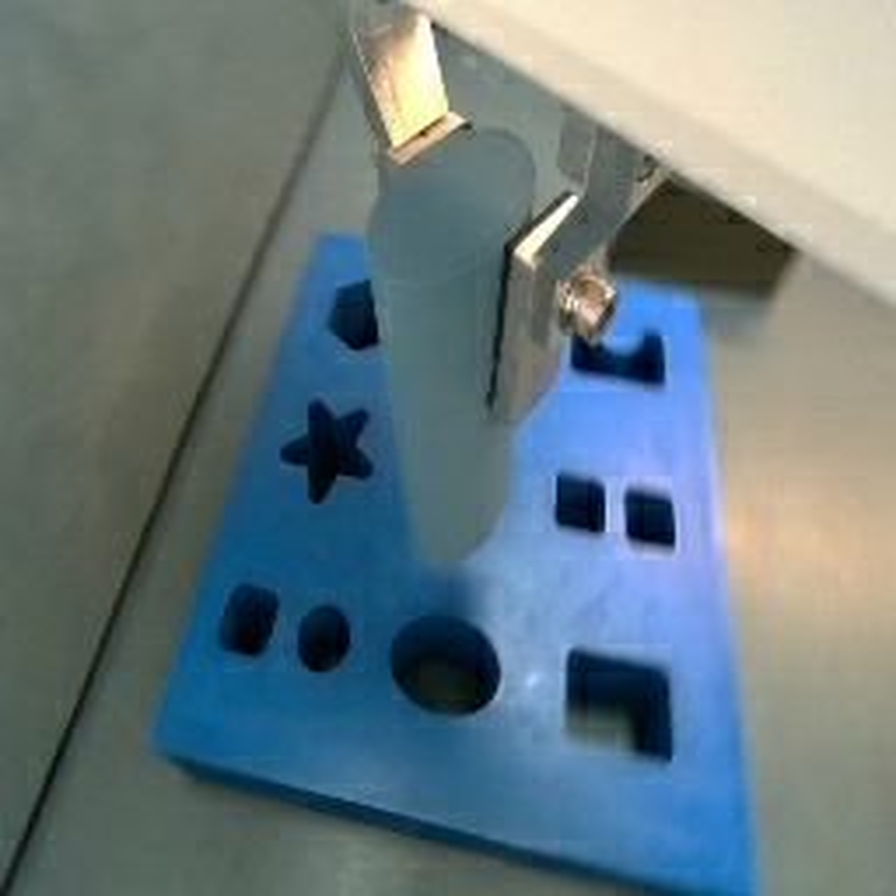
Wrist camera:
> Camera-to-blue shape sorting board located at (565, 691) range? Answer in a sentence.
The estimated depth of the blue shape sorting board located at (565, 691) from the camera is 22.3 cm.
